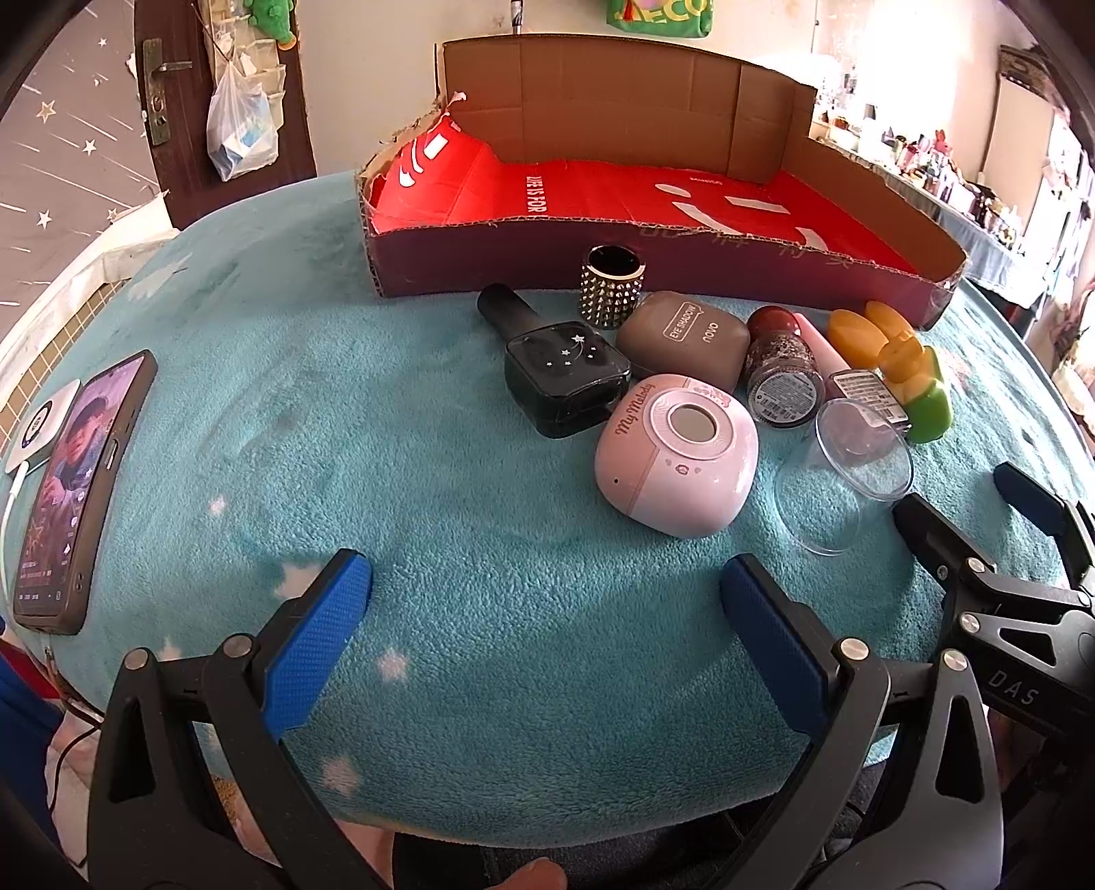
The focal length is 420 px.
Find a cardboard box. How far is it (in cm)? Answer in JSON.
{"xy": [439, 268], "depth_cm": 17.7}
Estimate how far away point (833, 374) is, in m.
0.139
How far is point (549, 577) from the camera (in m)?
0.108
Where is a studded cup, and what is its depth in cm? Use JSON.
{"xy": [613, 285], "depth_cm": 15.7}
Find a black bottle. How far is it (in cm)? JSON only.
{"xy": [558, 370], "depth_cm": 13.2}
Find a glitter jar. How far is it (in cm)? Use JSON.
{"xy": [784, 374], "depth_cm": 13.1}
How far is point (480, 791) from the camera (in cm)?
7.1
